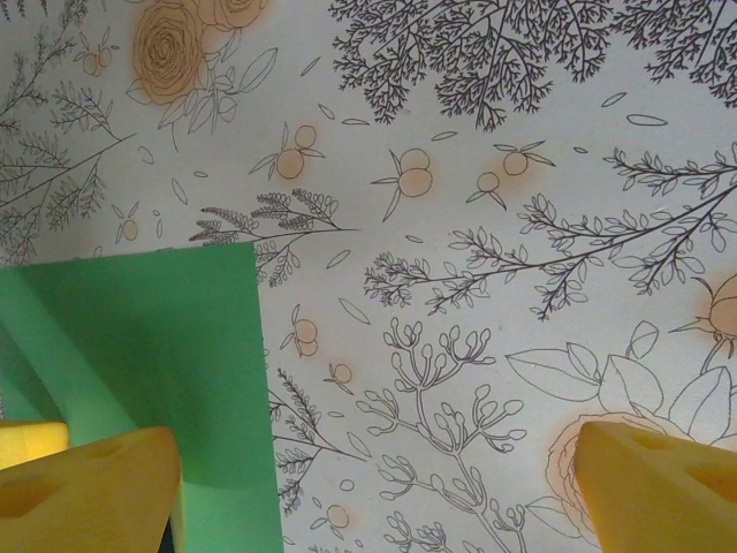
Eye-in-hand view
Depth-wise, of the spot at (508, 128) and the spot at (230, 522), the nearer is the spot at (508, 128).
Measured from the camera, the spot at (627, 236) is 11.8 cm away.
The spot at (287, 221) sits 16.3 cm from the camera.
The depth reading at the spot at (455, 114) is 13.4 cm.
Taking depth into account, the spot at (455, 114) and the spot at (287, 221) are 6.9 cm apart.
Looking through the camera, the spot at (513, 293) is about 13.2 cm away.
